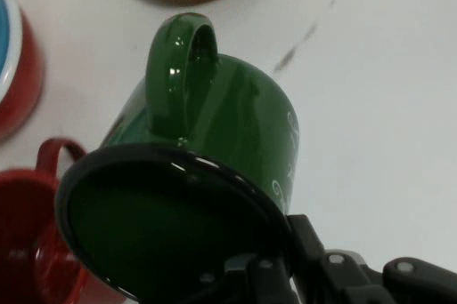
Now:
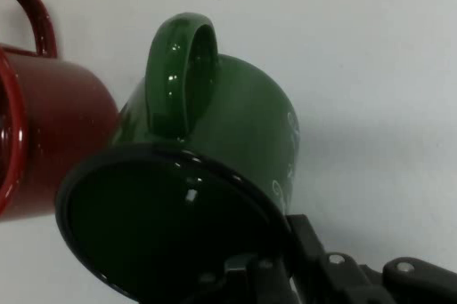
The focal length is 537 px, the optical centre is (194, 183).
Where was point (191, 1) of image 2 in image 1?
hidden
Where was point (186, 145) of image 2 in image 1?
moved
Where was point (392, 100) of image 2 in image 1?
[350, 247]
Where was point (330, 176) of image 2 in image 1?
hidden
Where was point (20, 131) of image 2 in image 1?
hidden
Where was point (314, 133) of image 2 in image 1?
hidden
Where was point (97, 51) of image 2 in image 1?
hidden
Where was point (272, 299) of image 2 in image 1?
on the gripper
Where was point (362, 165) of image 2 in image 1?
hidden
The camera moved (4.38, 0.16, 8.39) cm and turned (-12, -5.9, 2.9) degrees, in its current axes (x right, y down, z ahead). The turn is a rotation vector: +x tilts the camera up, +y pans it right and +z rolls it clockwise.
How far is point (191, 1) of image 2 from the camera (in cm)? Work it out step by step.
In image 1: hidden, so can't triangulate
Estimated depth ≈ 28.5 cm
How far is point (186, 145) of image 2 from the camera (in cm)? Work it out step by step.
In image 1: it moved, so can't triangulate
Estimated depth ≈ 16.0 cm
